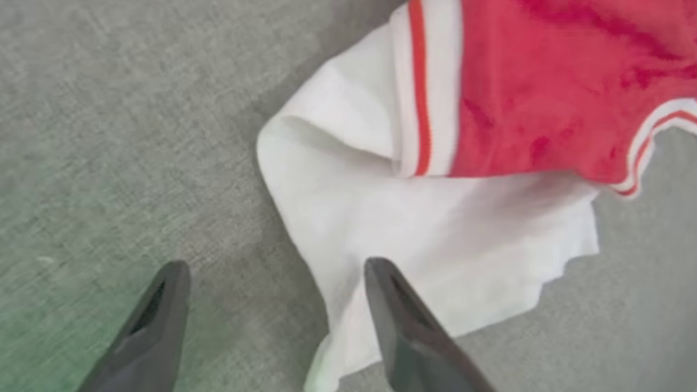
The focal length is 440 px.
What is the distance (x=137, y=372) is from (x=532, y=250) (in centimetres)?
12.4

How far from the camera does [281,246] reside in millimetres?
124

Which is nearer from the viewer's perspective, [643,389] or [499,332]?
[499,332]

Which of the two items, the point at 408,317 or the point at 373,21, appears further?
the point at 373,21

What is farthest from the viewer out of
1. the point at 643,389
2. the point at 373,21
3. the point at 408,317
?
the point at 643,389

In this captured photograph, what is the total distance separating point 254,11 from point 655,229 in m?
0.201

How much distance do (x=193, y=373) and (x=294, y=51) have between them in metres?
0.096

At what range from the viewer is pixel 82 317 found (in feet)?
0.324

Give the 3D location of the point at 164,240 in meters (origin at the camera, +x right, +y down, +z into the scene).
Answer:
(-0.048, 0.012, 0.109)

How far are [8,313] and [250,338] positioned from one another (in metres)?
0.060

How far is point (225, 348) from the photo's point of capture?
114 millimetres

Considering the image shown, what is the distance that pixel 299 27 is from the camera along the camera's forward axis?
0.134m

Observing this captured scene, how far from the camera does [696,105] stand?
22.9cm

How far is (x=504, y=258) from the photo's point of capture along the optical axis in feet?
0.481

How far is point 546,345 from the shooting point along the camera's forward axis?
175mm

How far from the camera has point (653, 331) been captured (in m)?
0.221

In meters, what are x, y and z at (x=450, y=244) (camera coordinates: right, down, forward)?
(0.032, 0.015, 0.145)

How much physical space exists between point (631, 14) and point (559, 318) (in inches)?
4.32

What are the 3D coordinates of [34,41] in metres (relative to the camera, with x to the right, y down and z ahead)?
(-0.079, -0.039, 0.100)

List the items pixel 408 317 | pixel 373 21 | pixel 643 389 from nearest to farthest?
pixel 408 317 → pixel 373 21 → pixel 643 389

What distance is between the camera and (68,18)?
10.4 cm

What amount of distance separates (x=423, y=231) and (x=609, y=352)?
0.118 meters

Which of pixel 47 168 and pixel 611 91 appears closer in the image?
pixel 47 168
